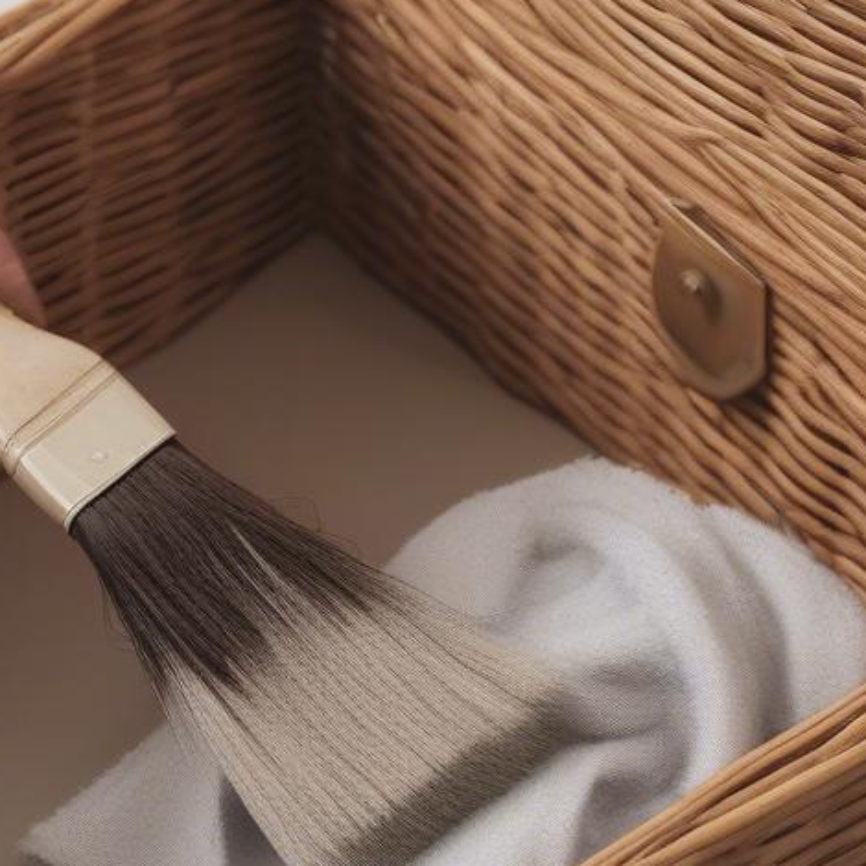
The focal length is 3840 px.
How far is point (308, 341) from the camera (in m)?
1.13
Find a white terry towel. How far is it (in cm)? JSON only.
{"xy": [642, 737], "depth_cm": 96.8}
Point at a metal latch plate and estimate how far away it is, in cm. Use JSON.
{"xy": [710, 306], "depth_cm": 102.1}
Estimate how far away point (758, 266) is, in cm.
100.2
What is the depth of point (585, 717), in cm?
96.6
